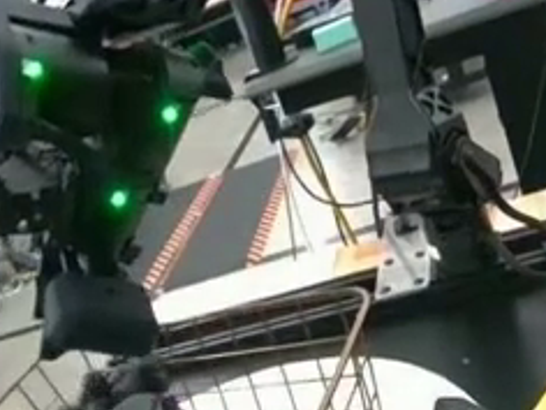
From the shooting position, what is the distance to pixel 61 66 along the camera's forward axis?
37.3 cm

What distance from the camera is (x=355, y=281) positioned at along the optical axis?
73.5 cm

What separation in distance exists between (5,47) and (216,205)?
340.3 centimetres

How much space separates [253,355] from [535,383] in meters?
0.264

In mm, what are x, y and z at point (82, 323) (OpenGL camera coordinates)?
(-102, -63, -391)

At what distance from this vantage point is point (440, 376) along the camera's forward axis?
55.9cm

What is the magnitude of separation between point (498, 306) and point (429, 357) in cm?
7.6

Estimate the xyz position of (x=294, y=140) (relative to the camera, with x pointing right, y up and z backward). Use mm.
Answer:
(33, 102, -1254)

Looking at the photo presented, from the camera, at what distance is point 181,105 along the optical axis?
419 mm

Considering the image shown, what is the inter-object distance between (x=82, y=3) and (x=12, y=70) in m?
0.060

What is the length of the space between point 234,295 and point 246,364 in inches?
5.87

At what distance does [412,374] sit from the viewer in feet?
1.881

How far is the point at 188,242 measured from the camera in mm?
3438

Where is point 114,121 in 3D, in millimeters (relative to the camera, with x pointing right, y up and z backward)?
(-86, 44, -409)

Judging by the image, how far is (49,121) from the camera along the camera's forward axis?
0.379 m

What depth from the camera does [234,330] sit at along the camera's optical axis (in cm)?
73.1

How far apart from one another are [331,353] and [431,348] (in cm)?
9.0

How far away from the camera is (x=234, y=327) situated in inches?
29.03
